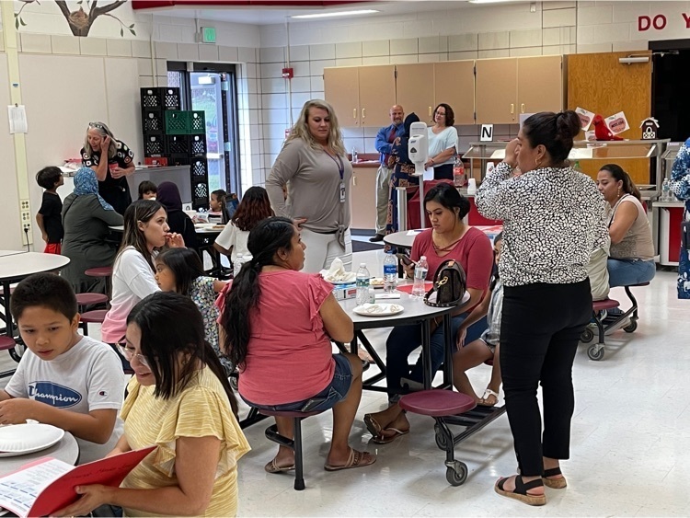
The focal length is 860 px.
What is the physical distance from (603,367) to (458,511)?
2.37 m

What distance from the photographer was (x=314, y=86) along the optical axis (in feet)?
42.0

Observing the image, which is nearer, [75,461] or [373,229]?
[75,461]

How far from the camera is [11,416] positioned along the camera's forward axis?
2.60 metres

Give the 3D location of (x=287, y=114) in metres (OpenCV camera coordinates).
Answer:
(-0.87, -2.19, 13.09)

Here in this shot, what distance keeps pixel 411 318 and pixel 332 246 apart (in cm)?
155

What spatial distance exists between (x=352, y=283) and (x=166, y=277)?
3.26ft

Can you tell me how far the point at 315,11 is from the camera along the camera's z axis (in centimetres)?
1096

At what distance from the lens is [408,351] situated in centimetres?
457

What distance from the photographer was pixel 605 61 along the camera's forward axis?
414 inches

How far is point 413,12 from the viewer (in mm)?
11586

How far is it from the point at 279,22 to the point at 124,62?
9.25 ft

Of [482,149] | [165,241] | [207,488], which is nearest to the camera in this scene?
[207,488]

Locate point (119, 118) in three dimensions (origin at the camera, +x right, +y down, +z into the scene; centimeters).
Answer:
(-278, -173, 1061)

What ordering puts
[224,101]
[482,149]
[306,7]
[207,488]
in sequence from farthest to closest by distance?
[224,101] → [306,7] → [482,149] → [207,488]

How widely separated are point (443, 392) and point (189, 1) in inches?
298

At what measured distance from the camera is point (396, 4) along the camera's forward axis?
35.3 ft

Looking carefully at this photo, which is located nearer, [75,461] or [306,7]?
[75,461]

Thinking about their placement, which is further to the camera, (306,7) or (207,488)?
(306,7)

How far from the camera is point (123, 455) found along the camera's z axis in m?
2.05

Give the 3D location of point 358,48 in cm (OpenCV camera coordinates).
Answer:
(19, -300, 1229)

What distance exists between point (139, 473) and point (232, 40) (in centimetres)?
1099

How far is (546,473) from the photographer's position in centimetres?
383
